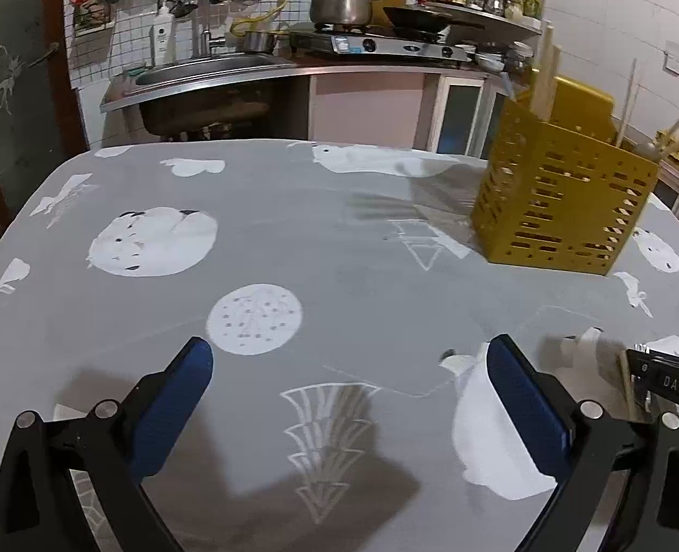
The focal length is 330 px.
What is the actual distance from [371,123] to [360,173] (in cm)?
93.9

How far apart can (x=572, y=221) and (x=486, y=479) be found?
0.700ft

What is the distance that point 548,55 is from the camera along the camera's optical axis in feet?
0.459

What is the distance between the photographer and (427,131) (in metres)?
1.301

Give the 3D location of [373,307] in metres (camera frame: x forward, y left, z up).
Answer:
(0.223, -0.023, -0.021)

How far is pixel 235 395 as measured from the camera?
0.169m

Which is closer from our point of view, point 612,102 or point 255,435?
point 255,435

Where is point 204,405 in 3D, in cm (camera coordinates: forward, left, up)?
(16.2, 7.3, -7.1)

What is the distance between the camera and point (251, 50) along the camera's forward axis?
42.50 inches

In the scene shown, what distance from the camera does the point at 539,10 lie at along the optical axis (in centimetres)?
117.2

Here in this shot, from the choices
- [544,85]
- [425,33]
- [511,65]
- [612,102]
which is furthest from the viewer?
[511,65]

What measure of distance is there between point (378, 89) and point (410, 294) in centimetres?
107.7

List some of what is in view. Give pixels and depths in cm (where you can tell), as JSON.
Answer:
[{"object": "grey cloth", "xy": [294, 254], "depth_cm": 25.3}, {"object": "yellow slotted utensil holder", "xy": [562, 197], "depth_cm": 21.7}, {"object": "pot", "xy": [343, 5], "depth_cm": 90.1}, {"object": "sink", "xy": [208, 70]}]

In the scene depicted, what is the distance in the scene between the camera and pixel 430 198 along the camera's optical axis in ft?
1.068

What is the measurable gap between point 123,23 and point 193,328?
4.488 feet

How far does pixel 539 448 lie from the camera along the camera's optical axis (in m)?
0.067

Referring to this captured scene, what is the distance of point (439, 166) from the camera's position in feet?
1.201

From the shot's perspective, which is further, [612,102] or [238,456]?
[612,102]
